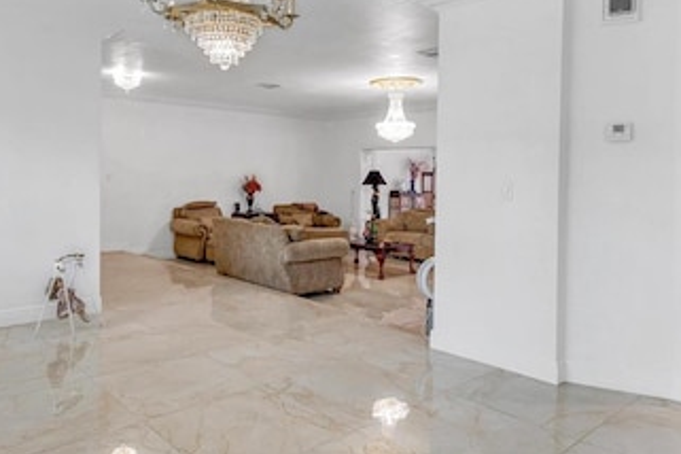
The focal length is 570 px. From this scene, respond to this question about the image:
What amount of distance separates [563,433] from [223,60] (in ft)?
8.30

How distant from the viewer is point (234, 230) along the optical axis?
711 centimetres

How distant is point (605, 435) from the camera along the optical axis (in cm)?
301

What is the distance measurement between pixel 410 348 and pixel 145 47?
3926 millimetres

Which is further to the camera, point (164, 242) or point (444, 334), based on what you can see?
point (164, 242)

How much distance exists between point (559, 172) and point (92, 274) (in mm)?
3965

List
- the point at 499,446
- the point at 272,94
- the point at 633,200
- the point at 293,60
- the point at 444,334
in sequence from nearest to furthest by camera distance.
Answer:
the point at 499,446 → the point at 633,200 → the point at 444,334 → the point at 293,60 → the point at 272,94

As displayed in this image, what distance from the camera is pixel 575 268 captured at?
145 inches

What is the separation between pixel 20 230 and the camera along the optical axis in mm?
4651

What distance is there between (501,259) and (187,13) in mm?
2502

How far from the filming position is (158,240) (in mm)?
9629

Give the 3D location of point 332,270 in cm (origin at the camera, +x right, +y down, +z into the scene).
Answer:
(-11, 46, 638)

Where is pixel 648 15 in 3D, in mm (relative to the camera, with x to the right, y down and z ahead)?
(1778, -1237, 3331)

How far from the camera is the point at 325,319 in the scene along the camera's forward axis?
17.0 feet

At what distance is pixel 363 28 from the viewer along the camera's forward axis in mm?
4838

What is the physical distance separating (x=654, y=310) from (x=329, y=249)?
3.46 meters

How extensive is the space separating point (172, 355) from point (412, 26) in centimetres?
326

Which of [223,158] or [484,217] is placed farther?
[223,158]

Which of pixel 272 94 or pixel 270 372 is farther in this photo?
pixel 272 94

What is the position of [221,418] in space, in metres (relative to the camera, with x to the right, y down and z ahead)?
(-0.63, 1.00, 3.06)

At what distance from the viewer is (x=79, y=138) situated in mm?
4889

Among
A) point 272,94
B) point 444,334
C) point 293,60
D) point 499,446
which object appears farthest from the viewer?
point 272,94

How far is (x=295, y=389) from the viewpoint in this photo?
349cm
